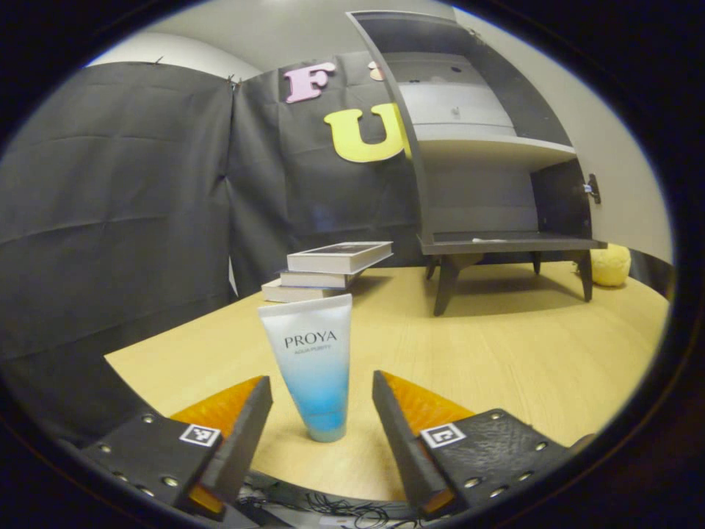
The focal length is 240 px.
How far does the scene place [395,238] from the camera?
0.83 m

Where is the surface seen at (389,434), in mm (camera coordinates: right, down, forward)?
(23, 96, 88)

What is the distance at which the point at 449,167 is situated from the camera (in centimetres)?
53.9

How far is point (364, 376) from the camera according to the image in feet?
0.83

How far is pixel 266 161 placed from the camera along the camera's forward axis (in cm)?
86.4

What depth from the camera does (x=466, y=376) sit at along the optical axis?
8.82 inches

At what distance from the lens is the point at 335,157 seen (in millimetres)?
822

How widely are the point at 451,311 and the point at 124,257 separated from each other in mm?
961

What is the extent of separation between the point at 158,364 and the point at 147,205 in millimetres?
695

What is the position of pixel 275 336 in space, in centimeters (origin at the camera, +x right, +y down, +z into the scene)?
(-4.3, 4.7, 12.3)

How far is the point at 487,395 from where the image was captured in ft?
0.59

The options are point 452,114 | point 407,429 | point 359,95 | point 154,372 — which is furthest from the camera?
point 359,95

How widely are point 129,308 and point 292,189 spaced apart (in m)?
0.81

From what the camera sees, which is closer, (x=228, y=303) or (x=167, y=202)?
(x=167, y=202)

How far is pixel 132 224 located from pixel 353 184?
0.83 metres

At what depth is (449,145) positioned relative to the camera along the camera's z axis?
1.082ft

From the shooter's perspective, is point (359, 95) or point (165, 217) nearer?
point (165, 217)

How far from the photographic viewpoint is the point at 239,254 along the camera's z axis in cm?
94.7

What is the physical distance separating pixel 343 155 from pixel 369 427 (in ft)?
2.98

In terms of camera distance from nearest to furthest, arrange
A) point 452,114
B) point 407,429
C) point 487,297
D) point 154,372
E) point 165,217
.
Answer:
point 407,429, point 154,372, point 487,297, point 452,114, point 165,217

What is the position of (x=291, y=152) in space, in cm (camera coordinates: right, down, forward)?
(-23.7, -53.3, 85.2)

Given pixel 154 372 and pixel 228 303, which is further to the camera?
pixel 228 303

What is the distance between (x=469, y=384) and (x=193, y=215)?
1.01 m
